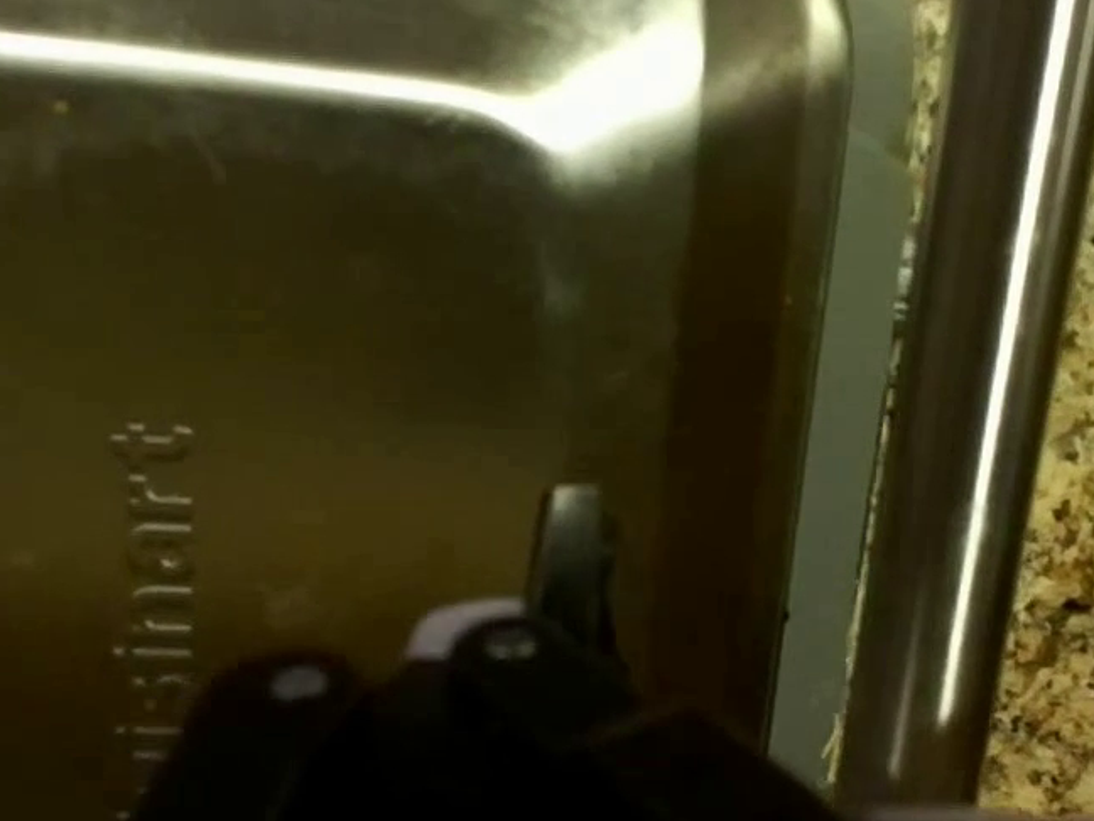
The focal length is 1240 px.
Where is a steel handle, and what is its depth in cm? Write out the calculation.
Location: (1013, 259)
Endpoints: (914, 305), (1061, 328)
Apparent span = sqrt((1061 - 914)**2 + (328 - 305)**2) = 149 px
Physical span ~ 1.8 cm
Depth = focal length * physical span / apparent span = 1240 * 1.8 / 149 = 15.0 cm
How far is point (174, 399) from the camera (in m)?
0.194
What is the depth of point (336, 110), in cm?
18.7
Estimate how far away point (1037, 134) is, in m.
0.144
